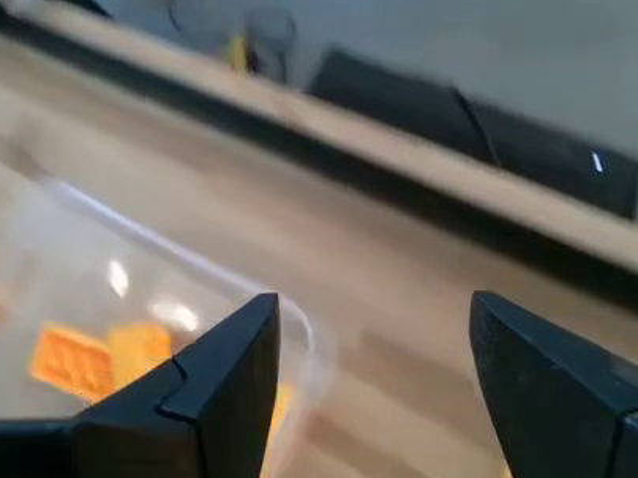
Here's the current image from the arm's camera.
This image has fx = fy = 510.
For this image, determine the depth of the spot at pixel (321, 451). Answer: 29.2 centimetres
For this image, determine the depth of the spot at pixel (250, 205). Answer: 34.0 centimetres
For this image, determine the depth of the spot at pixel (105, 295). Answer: 35.8 centimetres
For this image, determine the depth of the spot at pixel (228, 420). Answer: 7.1 centimetres
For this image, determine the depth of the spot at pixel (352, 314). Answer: 30.4 centimetres
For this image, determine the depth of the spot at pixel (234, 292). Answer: 33.0 centimetres
